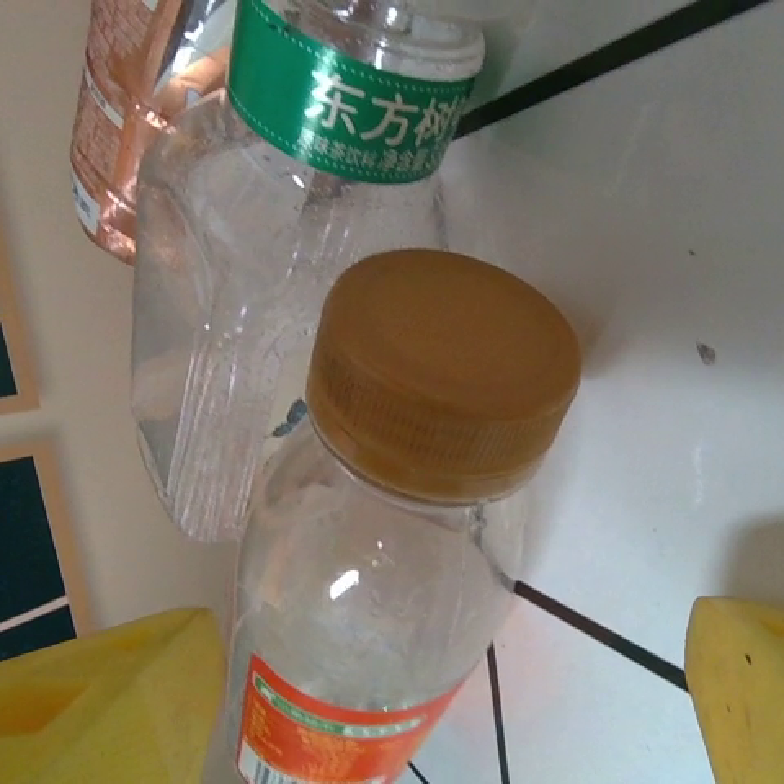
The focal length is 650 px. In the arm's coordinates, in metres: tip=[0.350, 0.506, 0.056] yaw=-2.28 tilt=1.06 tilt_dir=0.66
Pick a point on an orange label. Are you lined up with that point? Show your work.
Orange label: pixel (301, 739)
Where the gripper would land if it went straight down: (641, 564)
Gap right in the picture ≈ -0.038 m
Gap up in the picture ≈ -0.043 m
Picture right, in the arm's axes = (cos(yaw), sin(yaw)) = (cos(-2.28), sin(-2.28)) = (-0.651, -0.759)
Picture up, in the arm's axes = (-sin(yaw), cos(yaw)) = (0.759, -0.651)
Move = gap right × picture right + gap up × picture up = -0.038 × (-0.651, -0.759) + (-0.043) × (0.759, -0.651) = (-0.008, 0.057) m
New position = tip + move = (0.350, 0.506) + (-0.008, 0.057) = (0.342, 0.563) m
Distance to move = √((-0.008)² + 0.057²) = 0.058 m
Lined up (within 0.02 m)? 0.058 ≥ 0.02, so no
